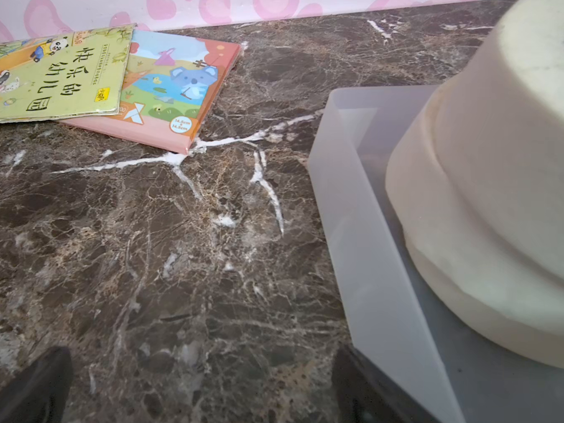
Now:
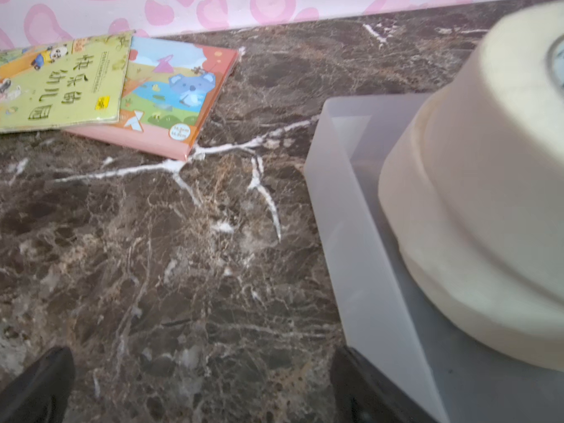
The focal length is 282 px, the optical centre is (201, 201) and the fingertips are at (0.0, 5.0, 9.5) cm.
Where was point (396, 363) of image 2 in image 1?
[404, 361]
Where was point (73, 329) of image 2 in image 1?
[69, 323]
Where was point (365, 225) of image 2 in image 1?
[374, 217]
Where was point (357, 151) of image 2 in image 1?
[363, 143]
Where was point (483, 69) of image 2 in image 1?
[502, 48]
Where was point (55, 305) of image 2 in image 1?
[51, 298]
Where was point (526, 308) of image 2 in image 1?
[543, 302]
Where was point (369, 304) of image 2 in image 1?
[377, 298]
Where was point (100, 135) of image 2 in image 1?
[100, 127]
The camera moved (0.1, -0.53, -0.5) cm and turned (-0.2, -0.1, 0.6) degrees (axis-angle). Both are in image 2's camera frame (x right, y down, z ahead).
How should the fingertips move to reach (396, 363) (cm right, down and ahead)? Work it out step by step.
Match in image 1: (404, 361)
Lens distortion: small, but non-square pixels can throw off triangulation
Depth by eye ≈ 11.1 cm
Right of the camera ≈ 7.7 cm
Down from the camera ≈ 6.0 cm
Offset = (right, down, depth) − fingertips = (7.7, 6.0, 11.1) − (0.0, 5.0, 9.5) = (7.7, 1.0, 1.6) cm
Between the fingers? no
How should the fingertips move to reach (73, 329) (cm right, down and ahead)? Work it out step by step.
Match in image 1: (69, 323)
Lens distortion: small
Without the rotation = (69, 323) rotated by (0.2, 0.1, -0.6) degrees = (71, 323)
Disparity in y = 323 − 329 = -6 px, too small to triangulate
Depth by eye ≈ 16.8 cm
Right of the camera ≈ -7.6 cm
Down from the camera ≈ 7.1 cm
Offset = (right, down, depth) − fingertips = (-7.6, 7.1, 16.8) − (0.0, 5.0, 9.5) = (-7.6, 2.1, 7.3) cm
Between the fingers? no
